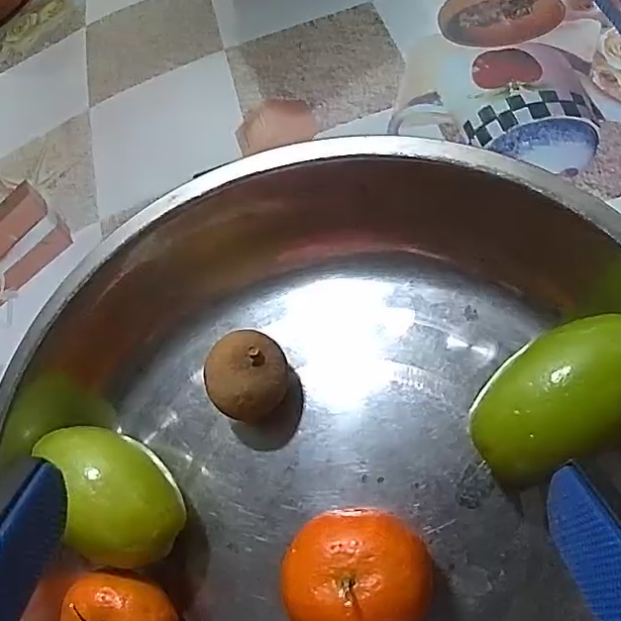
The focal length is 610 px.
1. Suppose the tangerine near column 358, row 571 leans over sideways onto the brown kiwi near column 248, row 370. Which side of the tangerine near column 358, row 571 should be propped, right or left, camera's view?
Left
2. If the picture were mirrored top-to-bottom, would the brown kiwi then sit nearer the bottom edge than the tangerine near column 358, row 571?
Yes
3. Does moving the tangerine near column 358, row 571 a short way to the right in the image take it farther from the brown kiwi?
Yes
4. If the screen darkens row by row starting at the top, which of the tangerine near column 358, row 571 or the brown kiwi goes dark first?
The brown kiwi
